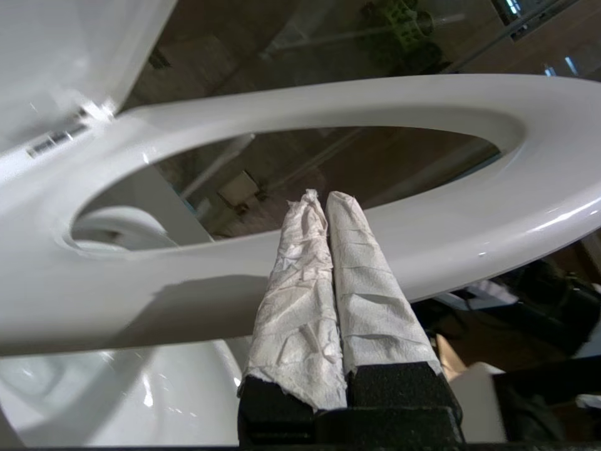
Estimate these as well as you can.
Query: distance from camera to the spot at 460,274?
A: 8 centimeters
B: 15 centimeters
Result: B: 15 centimeters
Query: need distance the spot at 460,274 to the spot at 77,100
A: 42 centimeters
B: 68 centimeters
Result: A: 42 centimeters
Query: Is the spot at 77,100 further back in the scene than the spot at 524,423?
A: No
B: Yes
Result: B: Yes
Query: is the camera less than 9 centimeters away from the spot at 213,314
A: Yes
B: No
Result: B: No
